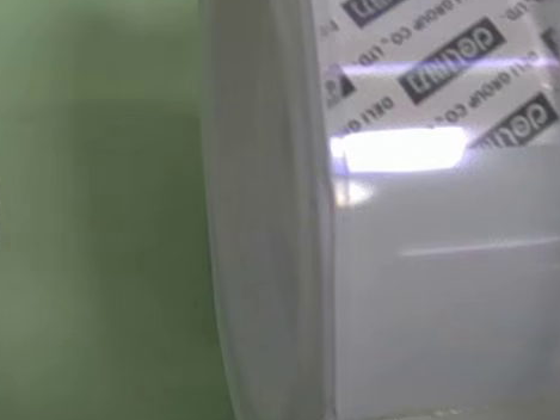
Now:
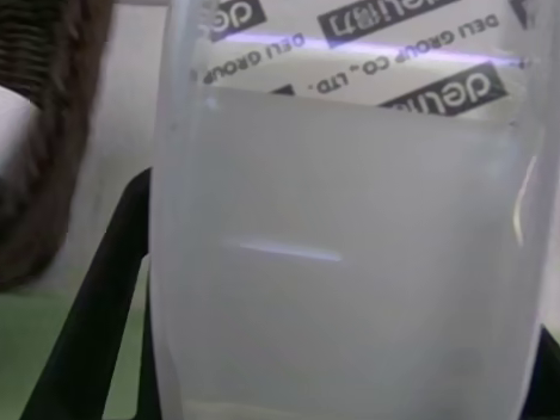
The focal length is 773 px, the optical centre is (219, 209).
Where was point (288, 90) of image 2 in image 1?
moved
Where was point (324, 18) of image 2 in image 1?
moved
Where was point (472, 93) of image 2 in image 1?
moved
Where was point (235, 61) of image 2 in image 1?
moved
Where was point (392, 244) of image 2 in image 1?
moved
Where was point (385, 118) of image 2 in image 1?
moved
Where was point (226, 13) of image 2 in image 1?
moved
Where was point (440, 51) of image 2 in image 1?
moved
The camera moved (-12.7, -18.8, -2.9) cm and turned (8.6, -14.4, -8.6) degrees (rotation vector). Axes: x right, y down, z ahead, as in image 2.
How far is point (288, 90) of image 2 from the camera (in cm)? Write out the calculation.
Match in image 1: it moved, so can't triangulate
Depth ≈ 6.4 cm
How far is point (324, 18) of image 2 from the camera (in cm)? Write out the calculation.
Match in image 1: it moved, so can't triangulate
Depth ≈ 6.5 cm
